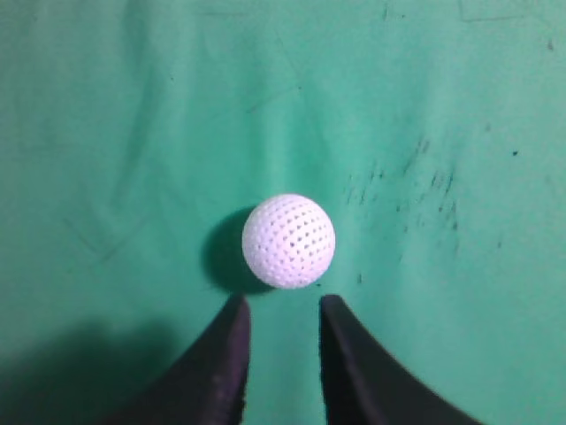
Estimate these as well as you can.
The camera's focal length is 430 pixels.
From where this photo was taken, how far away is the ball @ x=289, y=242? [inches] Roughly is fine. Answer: 7 in
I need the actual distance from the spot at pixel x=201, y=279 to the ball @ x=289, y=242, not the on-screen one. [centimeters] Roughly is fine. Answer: 6 cm
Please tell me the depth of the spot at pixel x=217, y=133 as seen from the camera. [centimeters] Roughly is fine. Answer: 21 cm
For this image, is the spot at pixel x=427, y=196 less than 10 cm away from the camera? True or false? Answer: False
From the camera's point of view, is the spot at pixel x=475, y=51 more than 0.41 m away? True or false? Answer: False
